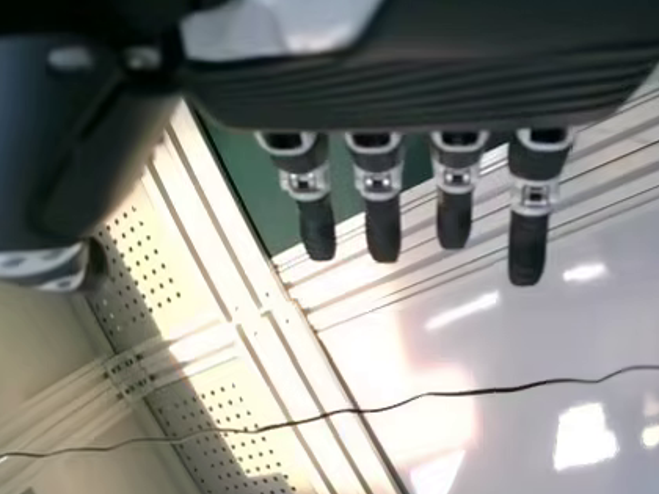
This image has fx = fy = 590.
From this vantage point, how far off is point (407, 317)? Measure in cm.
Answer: 69.3 cm
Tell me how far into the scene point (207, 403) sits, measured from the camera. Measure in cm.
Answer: 87.3 cm
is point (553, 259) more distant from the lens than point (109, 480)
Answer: No
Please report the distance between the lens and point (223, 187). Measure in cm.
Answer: 73.2 cm
